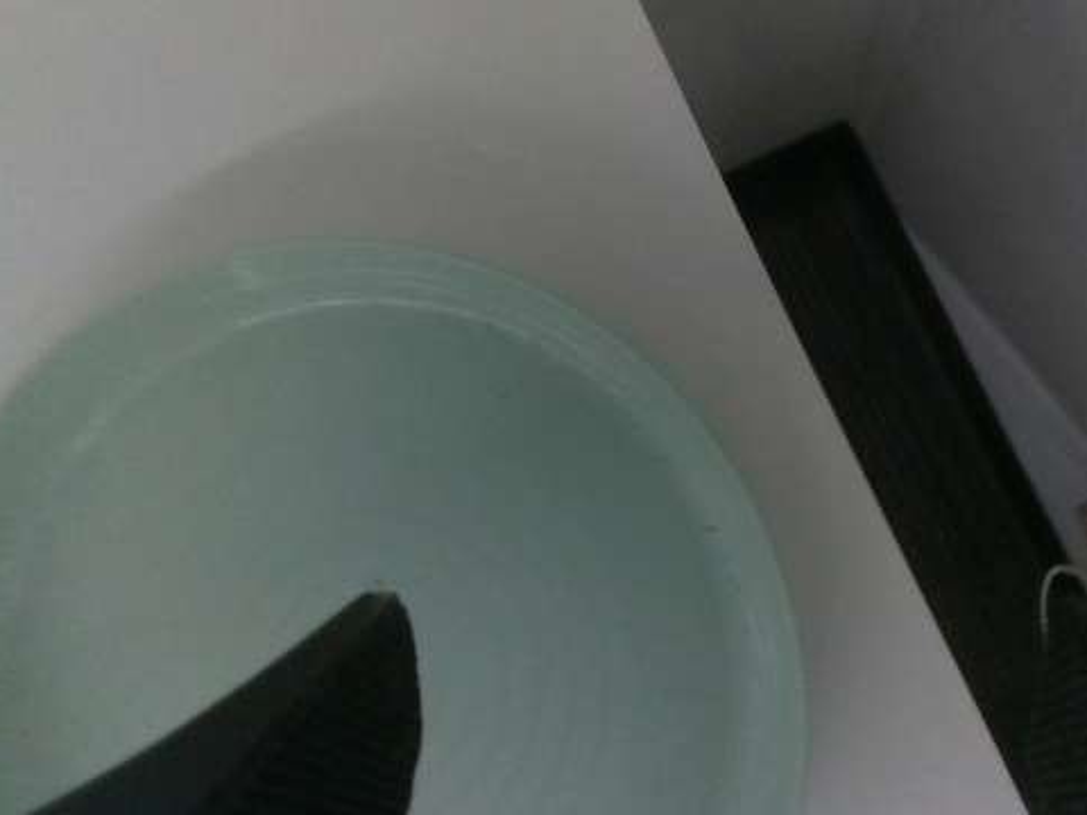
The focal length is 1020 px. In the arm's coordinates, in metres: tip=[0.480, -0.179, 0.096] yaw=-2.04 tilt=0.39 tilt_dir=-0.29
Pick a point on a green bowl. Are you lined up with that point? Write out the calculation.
Green bowl: at (374, 544)
Spot straight below the gripper: (728, 579)
Offset right in the picture: about -0.076 m
Offset up in the picture: about 0.006 m
Picture right, in the arm's axes = (cos(yaw), sin(yaw)) = (cos(-2.04), sin(-2.04)) = (-0.452, -0.892)
Picture up, in the arm's axes = (-sin(yaw), cos(yaw)) = (0.892, -0.452)
Move = offset right * picture right + offset up * picture up = -0.076 * (-0.452, -0.892) + 0.006 * (0.892, -0.452) = (0.040, 0.065) m
Target = tip + move = (0.480, -0.179) + (0.040, 0.065) = (0.520, -0.114) m
Distance to move = sqrt(0.040^2 + 0.065^2) = 0.076 m
Lined up (within 0.02 m)? 0.076 >= 0.02, so no
